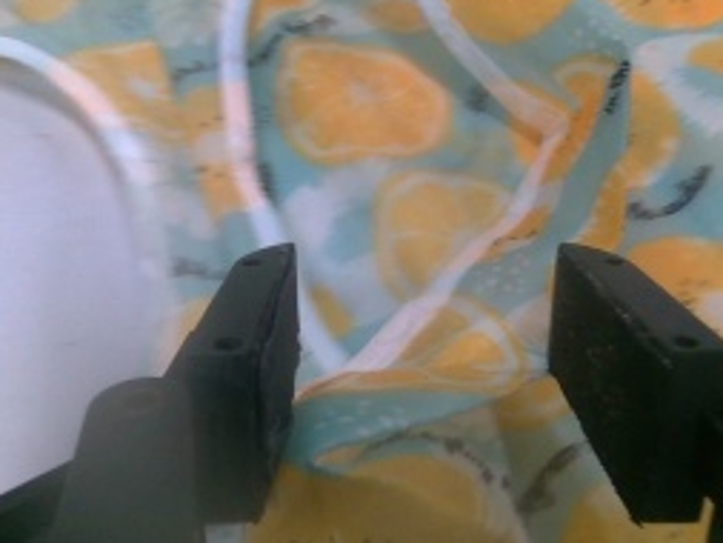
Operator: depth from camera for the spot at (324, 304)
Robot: 0.147 metres
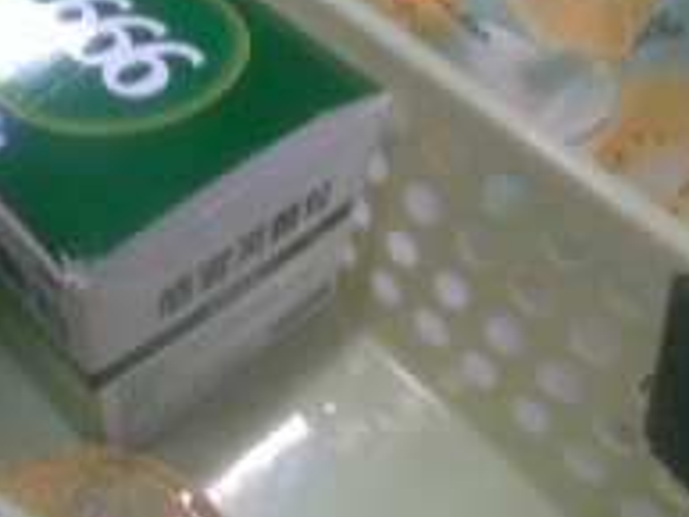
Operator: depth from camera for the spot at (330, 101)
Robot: 0.151 metres
